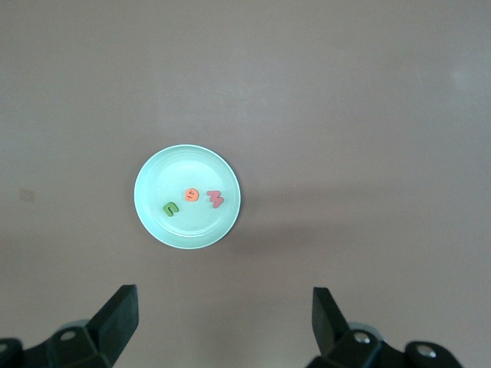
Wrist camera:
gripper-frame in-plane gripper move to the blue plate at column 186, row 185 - left 0.101 m, then up 0.011 m
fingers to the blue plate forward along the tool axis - 0.409 m
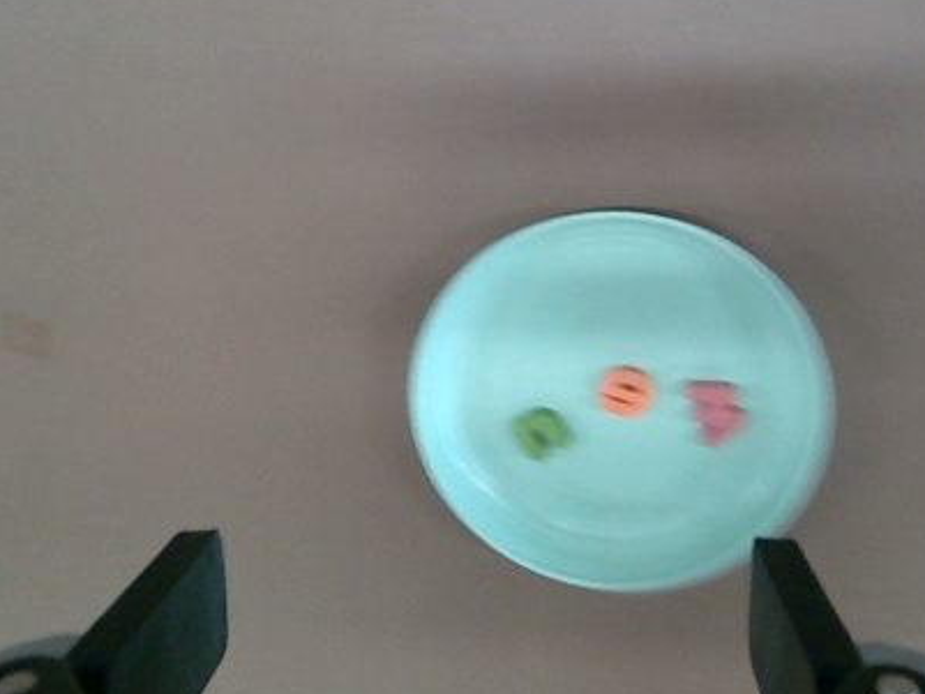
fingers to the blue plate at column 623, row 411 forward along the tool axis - 0.272 m
